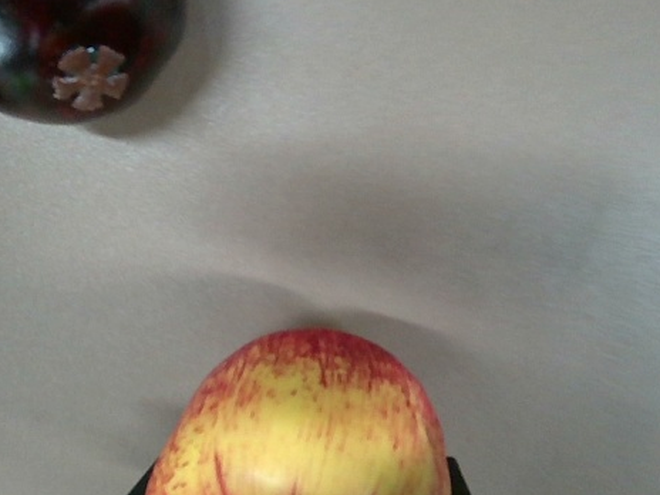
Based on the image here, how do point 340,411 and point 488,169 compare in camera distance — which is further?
point 488,169

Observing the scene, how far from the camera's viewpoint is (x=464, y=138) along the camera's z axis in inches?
6.64

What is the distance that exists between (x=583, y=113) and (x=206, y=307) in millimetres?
131

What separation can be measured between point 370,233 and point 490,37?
0.07 metres

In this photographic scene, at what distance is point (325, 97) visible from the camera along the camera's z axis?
0.548ft

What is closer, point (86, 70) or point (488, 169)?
point (86, 70)

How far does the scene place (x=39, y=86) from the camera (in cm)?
12.3

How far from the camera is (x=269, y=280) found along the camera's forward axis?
6.91 inches

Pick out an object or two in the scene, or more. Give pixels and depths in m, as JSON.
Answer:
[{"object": "apple", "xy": [296, 482], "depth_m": 0.103}]

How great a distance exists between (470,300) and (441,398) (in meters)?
0.04

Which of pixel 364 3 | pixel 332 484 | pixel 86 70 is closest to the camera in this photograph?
pixel 332 484

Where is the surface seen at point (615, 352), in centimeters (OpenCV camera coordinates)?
(9.5, 3.5, 17.9)

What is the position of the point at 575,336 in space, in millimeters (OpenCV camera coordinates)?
(81, 29, 178)

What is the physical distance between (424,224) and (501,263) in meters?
0.03

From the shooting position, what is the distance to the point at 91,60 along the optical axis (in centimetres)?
12.2

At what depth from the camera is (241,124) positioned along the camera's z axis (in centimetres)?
16.8

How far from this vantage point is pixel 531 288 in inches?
6.93

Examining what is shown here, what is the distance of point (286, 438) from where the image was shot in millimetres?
107
